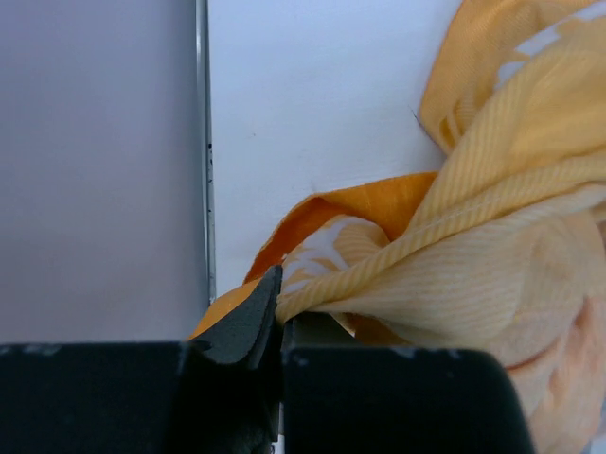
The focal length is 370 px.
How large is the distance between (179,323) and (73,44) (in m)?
0.250

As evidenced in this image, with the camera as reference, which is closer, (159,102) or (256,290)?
(256,290)

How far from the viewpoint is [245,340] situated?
77 millimetres

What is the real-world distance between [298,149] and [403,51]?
124mm

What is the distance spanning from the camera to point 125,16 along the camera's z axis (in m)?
0.301

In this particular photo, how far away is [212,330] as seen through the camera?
84 mm

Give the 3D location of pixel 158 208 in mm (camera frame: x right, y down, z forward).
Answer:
(-131, -22, 342)

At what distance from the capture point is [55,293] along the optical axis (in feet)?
0.798

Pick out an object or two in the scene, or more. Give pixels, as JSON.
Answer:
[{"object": "pillowcase", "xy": [454, 237]}]

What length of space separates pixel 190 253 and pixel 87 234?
4.73 inches

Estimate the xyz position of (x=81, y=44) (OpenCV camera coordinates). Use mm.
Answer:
(-154, -132, 257)

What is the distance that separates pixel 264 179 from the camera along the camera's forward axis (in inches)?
13.59

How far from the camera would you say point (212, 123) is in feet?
1.173

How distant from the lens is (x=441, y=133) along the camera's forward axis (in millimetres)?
292

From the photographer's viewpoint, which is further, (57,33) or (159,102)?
(159,102)

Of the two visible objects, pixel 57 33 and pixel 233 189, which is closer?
pixel 57 33

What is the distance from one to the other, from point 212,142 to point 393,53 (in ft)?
0.602

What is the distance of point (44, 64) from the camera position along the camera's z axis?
23.1cm
